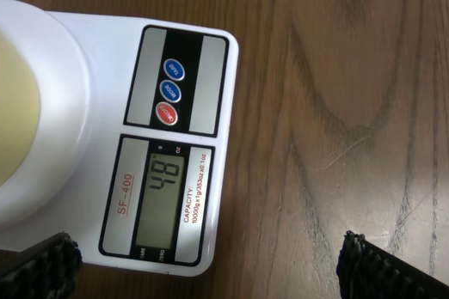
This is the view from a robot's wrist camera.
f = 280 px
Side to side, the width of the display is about 1.9 cm.
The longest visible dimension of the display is 5.1 cm.
